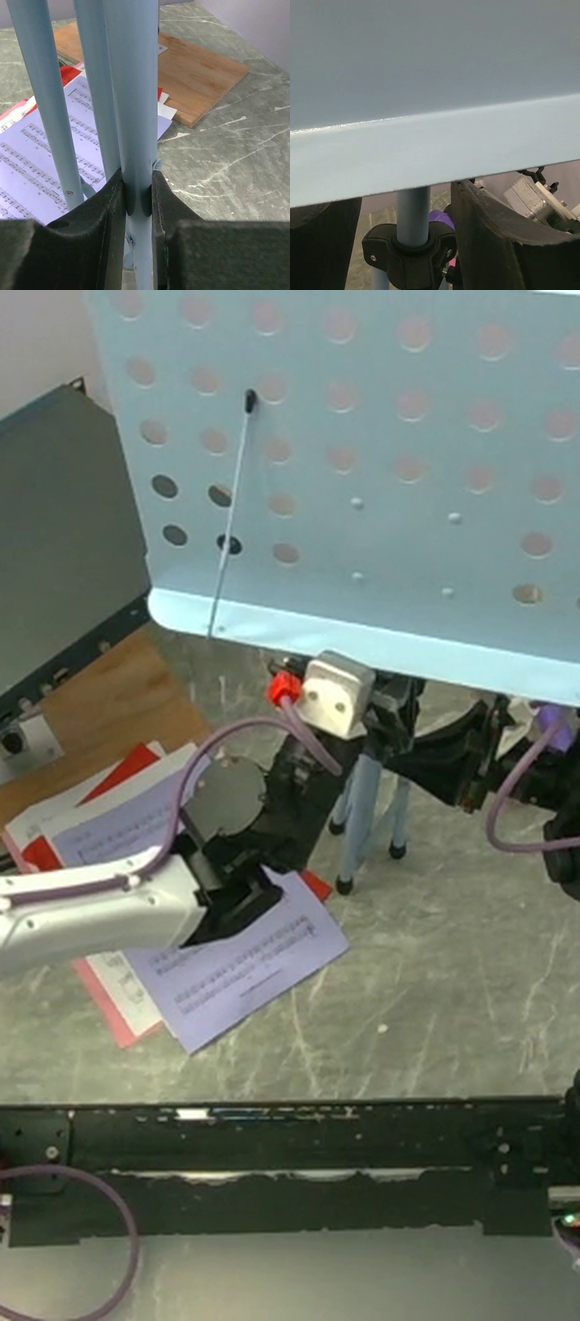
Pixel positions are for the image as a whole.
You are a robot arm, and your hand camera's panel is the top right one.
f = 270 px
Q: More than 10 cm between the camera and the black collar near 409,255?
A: Yes.
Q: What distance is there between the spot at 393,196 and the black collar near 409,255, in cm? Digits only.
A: 55.8
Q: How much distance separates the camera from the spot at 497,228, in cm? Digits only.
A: 7.4
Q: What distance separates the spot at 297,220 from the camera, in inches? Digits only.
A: 3.0
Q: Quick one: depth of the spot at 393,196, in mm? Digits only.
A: 703
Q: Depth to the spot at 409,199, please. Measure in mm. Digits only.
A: 143
